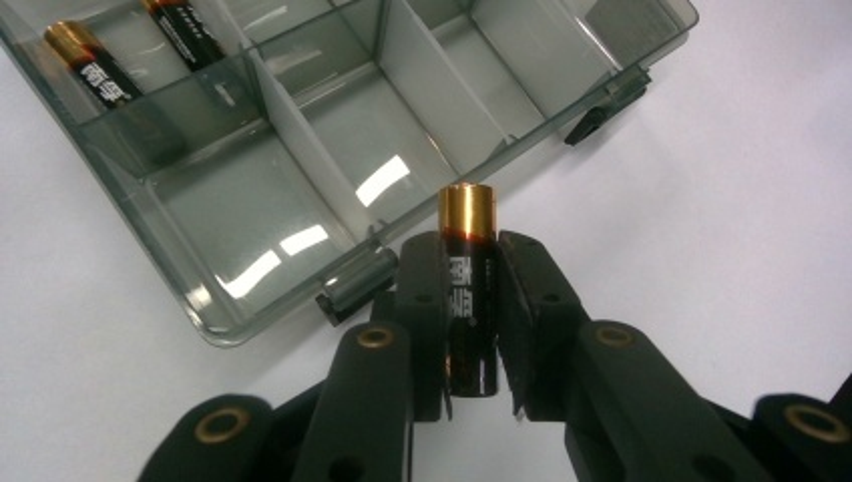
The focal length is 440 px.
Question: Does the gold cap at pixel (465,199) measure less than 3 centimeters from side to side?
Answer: Yes

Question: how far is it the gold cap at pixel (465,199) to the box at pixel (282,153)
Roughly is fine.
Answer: Best guess: 9 centimeters.

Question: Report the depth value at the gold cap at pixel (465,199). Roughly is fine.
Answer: The camera is 9 centimeters from the gold cap at pixel (465,199).

